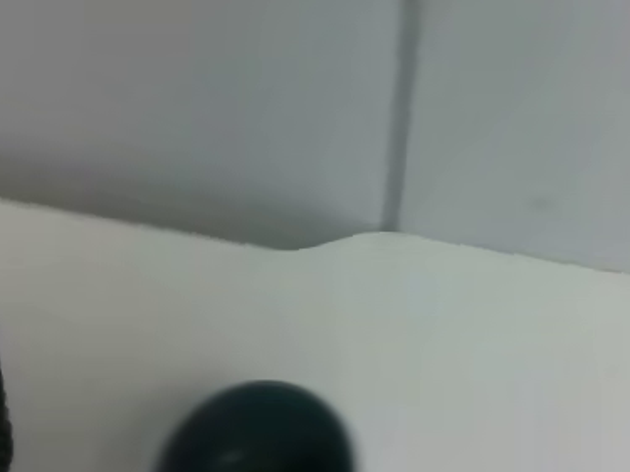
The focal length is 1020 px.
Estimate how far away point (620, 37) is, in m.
0.42
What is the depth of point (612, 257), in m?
0.53
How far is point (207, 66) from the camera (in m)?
0.48
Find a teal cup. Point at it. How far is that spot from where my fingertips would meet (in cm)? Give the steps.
Where the fingertips would meet: at (431, 393), depth ~ 12.0 cm
Teal cup: at (254, 469), depth ~ 37.9 cm
Ahead = object depth - fingertip depth = 37.9 - 12.0 = 25.9 cm
Right of the fingertips ~ -6.0 cm
Down from the fingertips ~ 9.2 cm
Total distance = sqrt(ahead**2 + right**2 + down**2) = sqrt(25.9**2 + (-6.0)**2 + 9.2**2) = 28.1 cm
